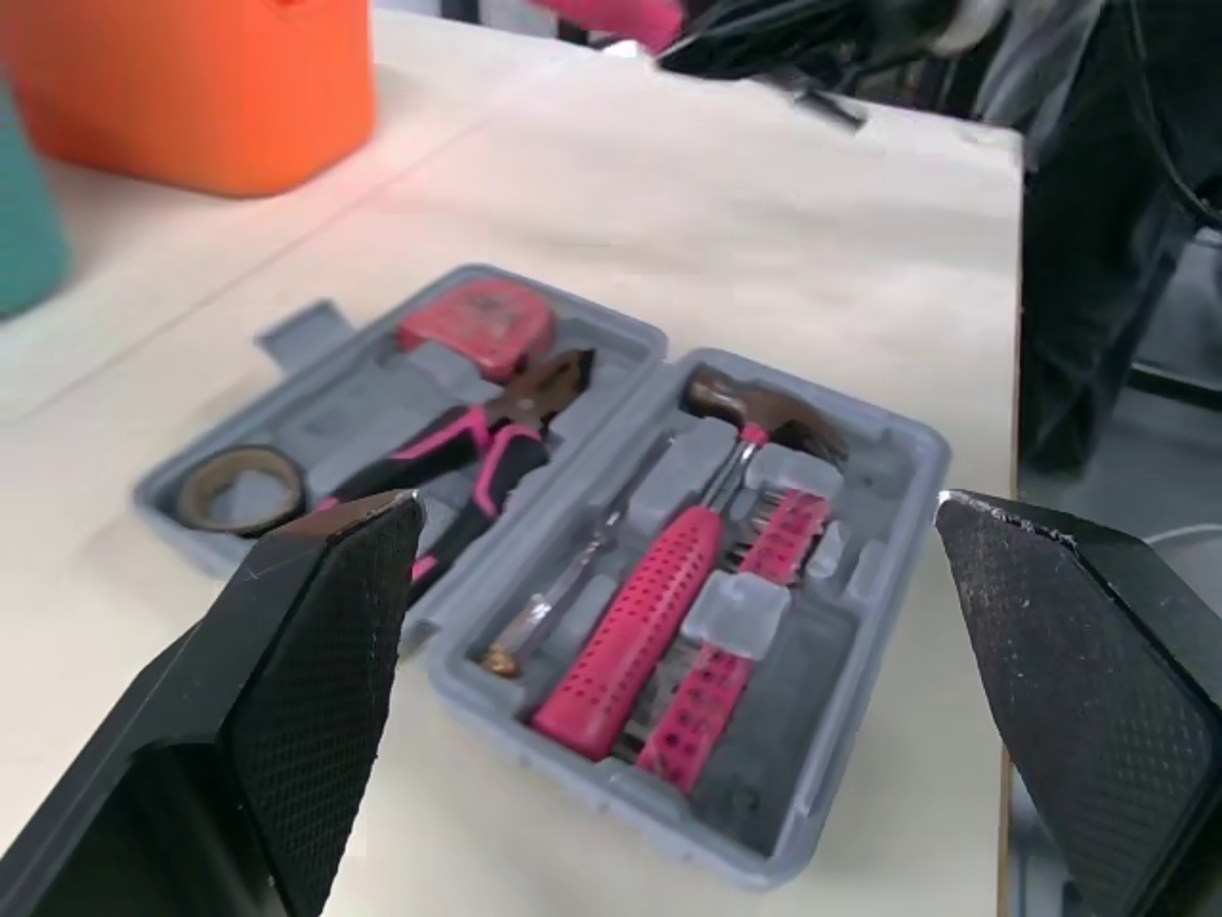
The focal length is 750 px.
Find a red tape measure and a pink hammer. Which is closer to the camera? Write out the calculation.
Red tape measure: at (474, 321), depth ≈ 33.6 cm
Pink hammer: at (653, 598), depth ≈ 24.3 cm
Compare the depths: 24.3 < 33.6
Answer: pink hammer
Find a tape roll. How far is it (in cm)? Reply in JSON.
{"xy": [239, 490], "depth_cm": 26.4}
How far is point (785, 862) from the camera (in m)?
0.182
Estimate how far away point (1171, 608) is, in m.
0.064
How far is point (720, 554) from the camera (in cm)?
27.1
